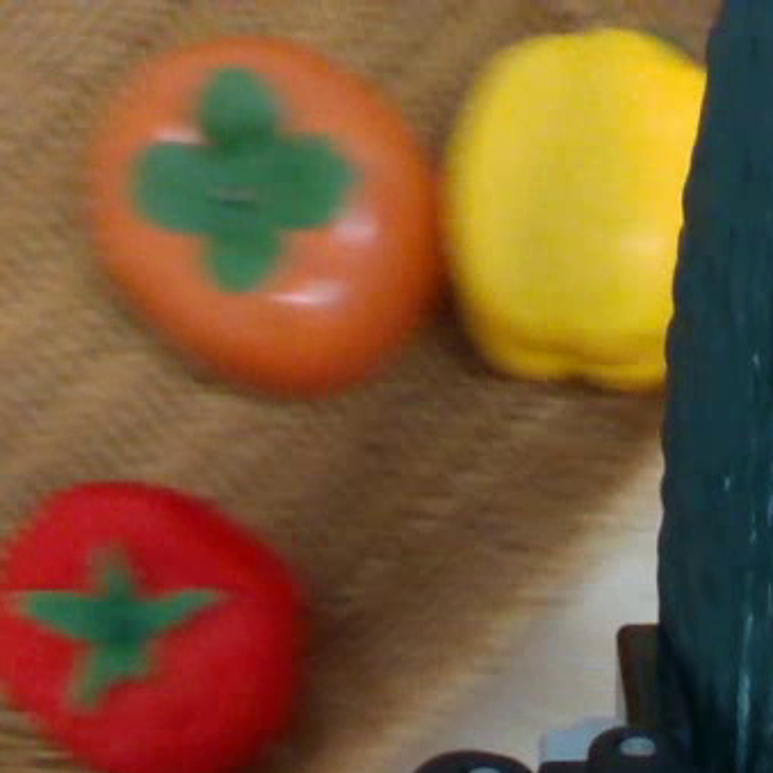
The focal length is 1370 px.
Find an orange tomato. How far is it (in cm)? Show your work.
Position in the image: (261, 183)
Opposite edges: (111, 104), (422, 316)
Span in the image = √((422 - 111)² + (316 - 104)²) = 376 px
True span ≈ 8.8 cm
Depth = focal length · true span / span in the image = 1370 · 8.8 / 376 = 32.1 cm
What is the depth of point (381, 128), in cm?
33.2
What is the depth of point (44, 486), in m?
0.382
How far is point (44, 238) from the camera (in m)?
0.390
